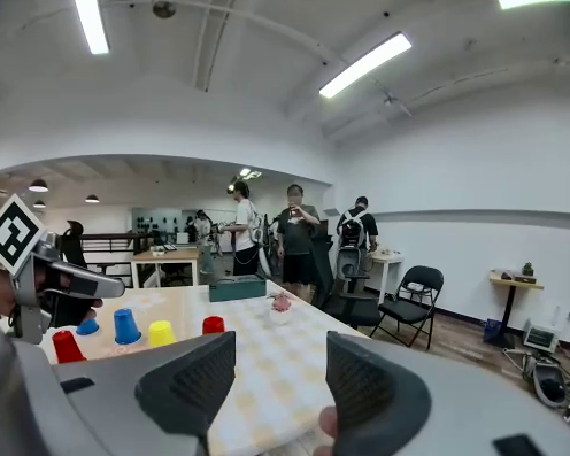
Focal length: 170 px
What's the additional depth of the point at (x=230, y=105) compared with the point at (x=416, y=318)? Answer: ~58.6in
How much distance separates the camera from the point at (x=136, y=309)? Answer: ~16.8in
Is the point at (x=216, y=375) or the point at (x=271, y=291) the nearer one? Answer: the point at (x=216, y=375)
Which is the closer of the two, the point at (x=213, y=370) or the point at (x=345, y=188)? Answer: the point at (x=213, y=370)
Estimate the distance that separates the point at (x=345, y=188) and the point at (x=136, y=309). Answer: ~136.9in
